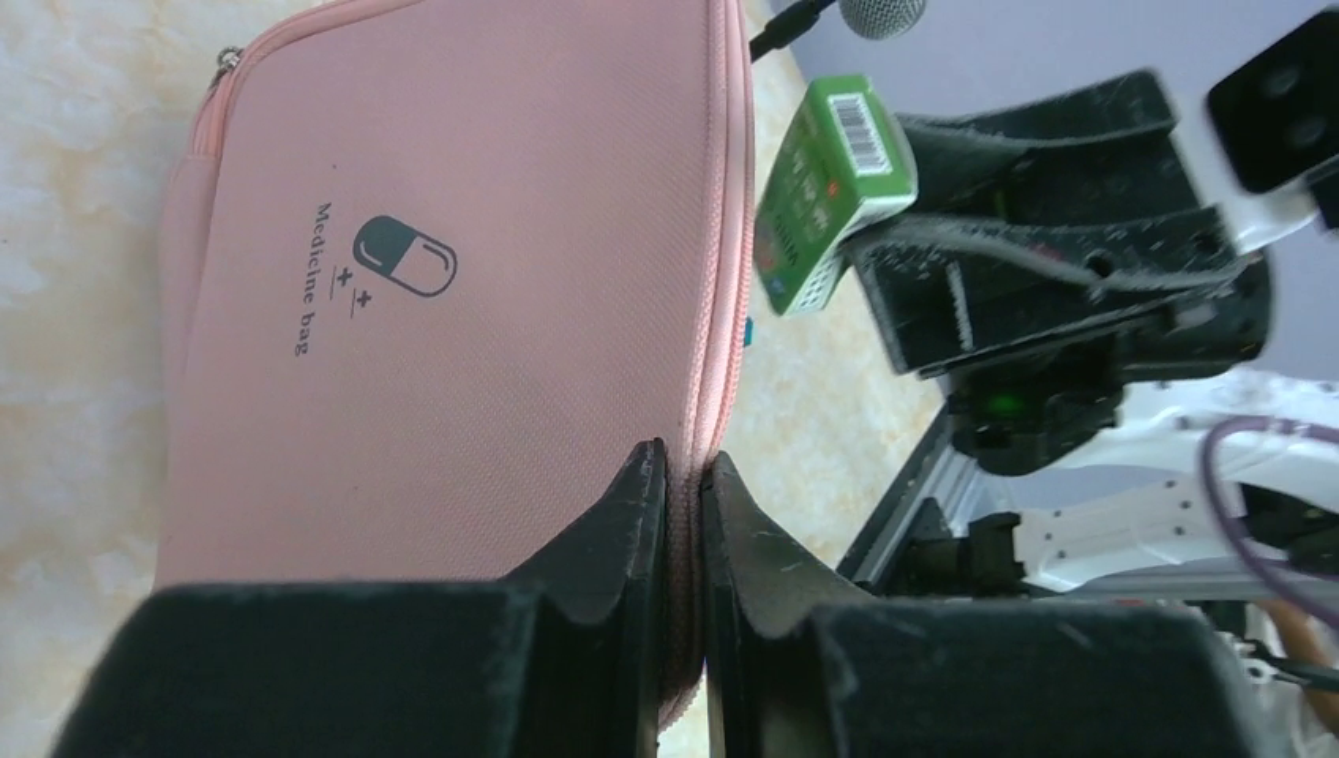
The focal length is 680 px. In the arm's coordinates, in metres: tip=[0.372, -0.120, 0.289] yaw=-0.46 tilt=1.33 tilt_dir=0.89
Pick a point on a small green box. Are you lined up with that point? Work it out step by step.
Small green box: pixel (843, 172)
Going straight down, the gripper lands at: (318, 567)
Error right in the image ≈ 0.014 m
Error up in the image ≈ 0.063 m
Image right, in the arm's axes = (cos(yaw), sin(yaw)) = (cos(-0.46), sin(-0.46)) = (0.896, -0.444)
Image up, in the arm's axes = (-sin(yaw), cos(yaw)) = (0.444, 0.896)
Move = error right * image right + error up * image up = 0.014 * (0.896, -0.444) + 0.063 * (0.444, 0.896) = (0.041, 0.050) m
Target = tip + move = (0.372, -0.120) + (0.041, 0.050) = (0.413, -0.070) m
Length of the move = sqrt(0.041^2 + 0.050^2) = 0.065 m
Lined up (within 0.02 m)? 0.065 >= 0.02, so no
